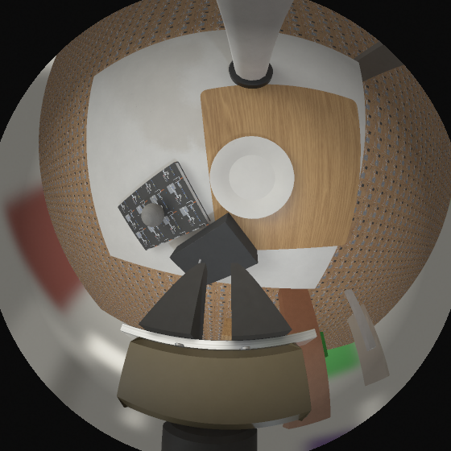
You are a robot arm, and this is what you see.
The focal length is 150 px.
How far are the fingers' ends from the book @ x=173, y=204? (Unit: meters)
0.261 m from the fingertips.

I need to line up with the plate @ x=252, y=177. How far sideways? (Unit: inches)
It comes to 2.3 in right.

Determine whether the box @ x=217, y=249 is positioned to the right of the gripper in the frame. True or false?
false

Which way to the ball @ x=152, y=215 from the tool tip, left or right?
Left, I think.

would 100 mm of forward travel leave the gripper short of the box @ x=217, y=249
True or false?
true

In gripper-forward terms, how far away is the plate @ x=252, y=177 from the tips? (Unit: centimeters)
22.6 cm or so.

